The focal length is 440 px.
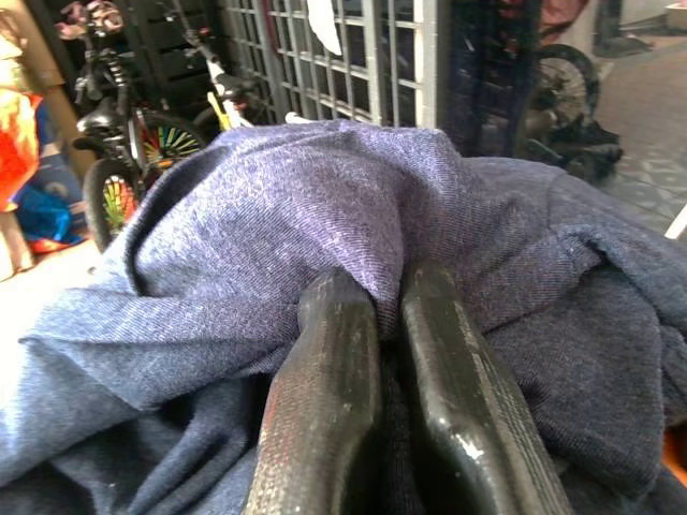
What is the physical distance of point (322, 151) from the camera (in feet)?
0.338

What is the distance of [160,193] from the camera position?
131 mm

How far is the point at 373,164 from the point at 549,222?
0.051 meters

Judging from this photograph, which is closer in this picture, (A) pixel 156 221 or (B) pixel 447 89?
(A) pixel 156 221

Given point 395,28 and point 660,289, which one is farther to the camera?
point 395,28

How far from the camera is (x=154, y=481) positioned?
9.6 centimetres

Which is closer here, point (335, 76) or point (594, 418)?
point (594, 418)

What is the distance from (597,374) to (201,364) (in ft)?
0.277

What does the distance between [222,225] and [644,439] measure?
97 mm

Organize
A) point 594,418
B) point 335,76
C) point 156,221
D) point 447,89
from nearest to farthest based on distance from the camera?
1. point 594,418
2. point 156,221
3. point 447,89
4. point 335,76

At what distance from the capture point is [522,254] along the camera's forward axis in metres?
0.109

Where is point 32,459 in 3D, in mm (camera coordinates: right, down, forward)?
(-70, 48, 100)

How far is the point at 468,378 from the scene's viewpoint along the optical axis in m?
0.061

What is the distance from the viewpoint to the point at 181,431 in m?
0.102

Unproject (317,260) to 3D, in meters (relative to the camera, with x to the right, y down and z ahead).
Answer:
(-0.005, 0.002, 0.092)

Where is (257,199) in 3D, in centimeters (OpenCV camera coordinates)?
(-1.8, -1.1, 9.7)

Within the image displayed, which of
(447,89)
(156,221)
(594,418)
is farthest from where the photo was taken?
(447,89)

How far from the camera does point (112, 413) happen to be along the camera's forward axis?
0.100m

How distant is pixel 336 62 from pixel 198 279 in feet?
3.999

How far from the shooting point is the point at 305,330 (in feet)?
0.241

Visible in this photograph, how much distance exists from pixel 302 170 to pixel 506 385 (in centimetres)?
6.0

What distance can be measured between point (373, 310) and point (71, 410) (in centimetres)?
7.6

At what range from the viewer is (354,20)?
1064 millimetres
